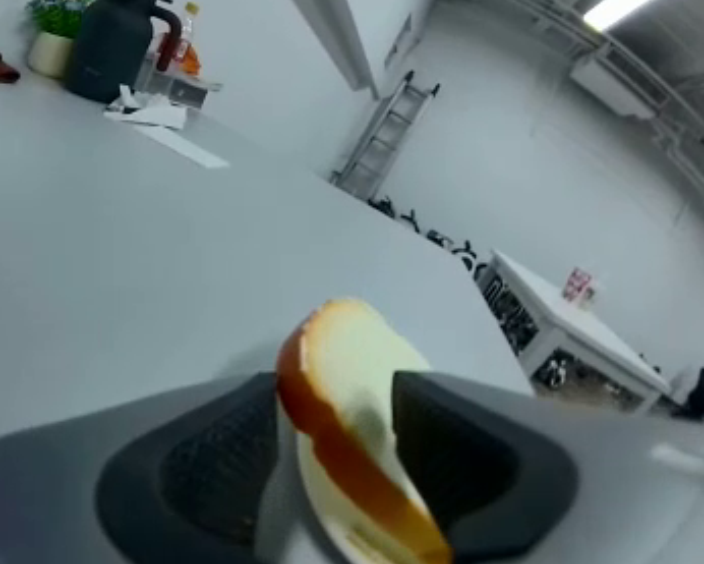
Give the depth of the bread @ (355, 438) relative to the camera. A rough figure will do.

10 centimetres

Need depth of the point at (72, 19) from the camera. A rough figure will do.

29 centimetres

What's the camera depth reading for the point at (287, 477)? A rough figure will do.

13 centimetres

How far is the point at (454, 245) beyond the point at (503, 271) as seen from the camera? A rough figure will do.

205 centimetres

